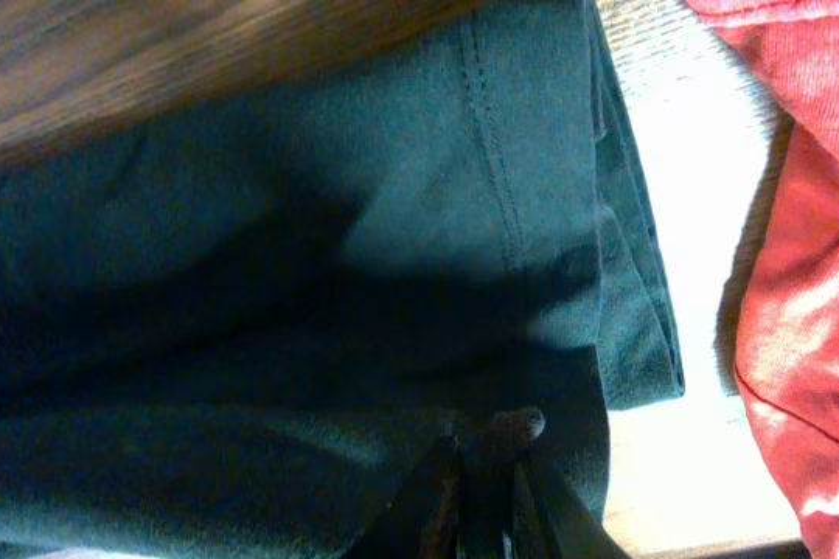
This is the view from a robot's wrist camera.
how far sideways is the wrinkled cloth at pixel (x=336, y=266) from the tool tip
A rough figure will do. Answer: 4 centimetres to the left.
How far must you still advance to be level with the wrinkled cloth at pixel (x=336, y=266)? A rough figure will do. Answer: 6 centimetres.
